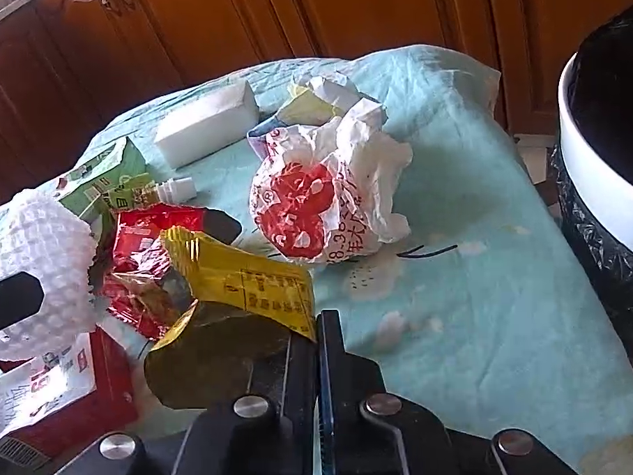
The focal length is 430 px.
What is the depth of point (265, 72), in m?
0.572
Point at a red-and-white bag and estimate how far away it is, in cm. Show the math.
Pixel: (328, 192)
Edge pixels: (252, 216), (410, 160)
Size in pixels = sqrt((410 - 252)^2 + (216 - 160)^2) = 168 px
Real size: about 7.4 cm
Distance = focal length * real size / size in pixels = 430 * 7.4 / 168 = 18.9 cm
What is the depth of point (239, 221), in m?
0.250
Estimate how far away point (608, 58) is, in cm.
20.1
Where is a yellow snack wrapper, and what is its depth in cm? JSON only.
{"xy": [251, 289], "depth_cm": 11.3}
